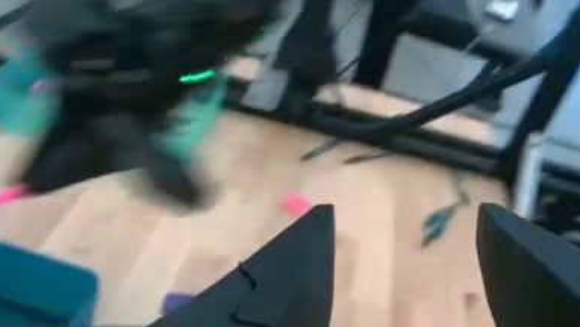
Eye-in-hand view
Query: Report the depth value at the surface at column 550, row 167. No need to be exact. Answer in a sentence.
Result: From the lens, the surface at column 550, row 167 is about 80 cm away.
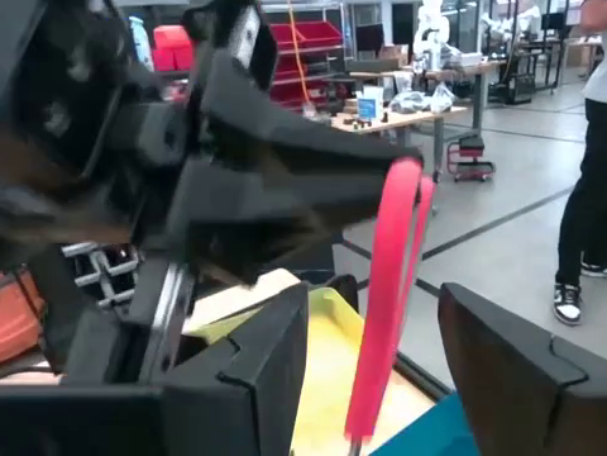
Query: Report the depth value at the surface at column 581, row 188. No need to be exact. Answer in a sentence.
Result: From the lens, the surface at column 581, row 188 is about 171 cm away.
